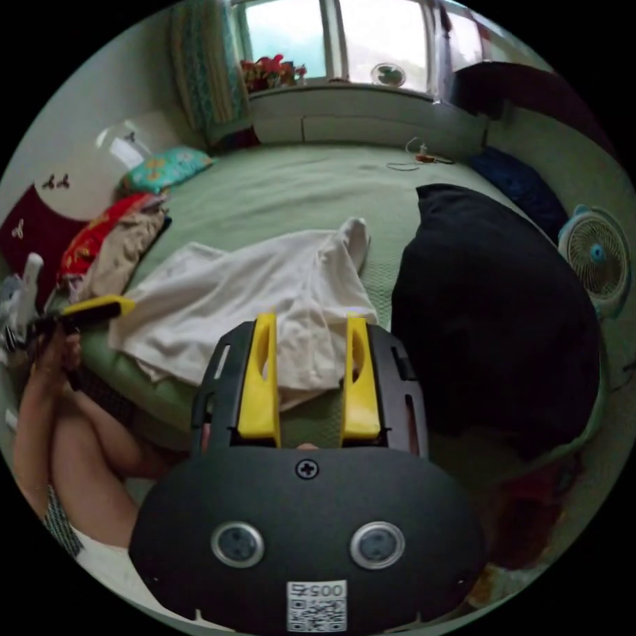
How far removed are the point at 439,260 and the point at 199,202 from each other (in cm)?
72.2

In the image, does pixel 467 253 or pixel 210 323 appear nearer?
pixel 467 253

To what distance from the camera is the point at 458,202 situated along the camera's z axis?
0.724ft

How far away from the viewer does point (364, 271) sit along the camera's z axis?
0.944ft

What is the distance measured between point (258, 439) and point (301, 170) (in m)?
0.827

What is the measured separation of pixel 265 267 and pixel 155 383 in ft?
0.847

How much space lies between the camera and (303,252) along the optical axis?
325 millimetres

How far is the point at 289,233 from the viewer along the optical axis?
36.6 cm

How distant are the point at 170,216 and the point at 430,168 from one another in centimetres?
112.6

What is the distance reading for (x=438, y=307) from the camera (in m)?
0.142

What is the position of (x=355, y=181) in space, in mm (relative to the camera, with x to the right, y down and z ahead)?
(116, -425, 515)

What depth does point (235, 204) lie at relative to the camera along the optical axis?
468mm

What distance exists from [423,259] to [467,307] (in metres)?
0.060

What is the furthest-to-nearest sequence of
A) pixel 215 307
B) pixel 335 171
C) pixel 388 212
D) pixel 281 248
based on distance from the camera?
pixel 335 171, pixel 388 212, pixel 281 248, pixel 215 307

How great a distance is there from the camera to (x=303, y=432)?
0.593 feet

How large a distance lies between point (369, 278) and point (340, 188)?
358 millimetres

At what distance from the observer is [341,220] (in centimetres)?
37.5

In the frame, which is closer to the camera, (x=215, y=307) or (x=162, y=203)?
(x=215, y=307)

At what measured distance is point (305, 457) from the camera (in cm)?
4.6

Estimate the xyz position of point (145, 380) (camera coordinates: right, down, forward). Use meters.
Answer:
(-0.281, 0.099, 0.232)

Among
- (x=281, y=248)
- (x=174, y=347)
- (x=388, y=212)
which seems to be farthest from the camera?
(x=388, y=212)

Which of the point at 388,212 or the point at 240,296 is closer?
the point at 240,296

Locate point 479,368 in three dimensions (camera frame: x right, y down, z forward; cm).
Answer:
(12.4, 3.8, 11.6)
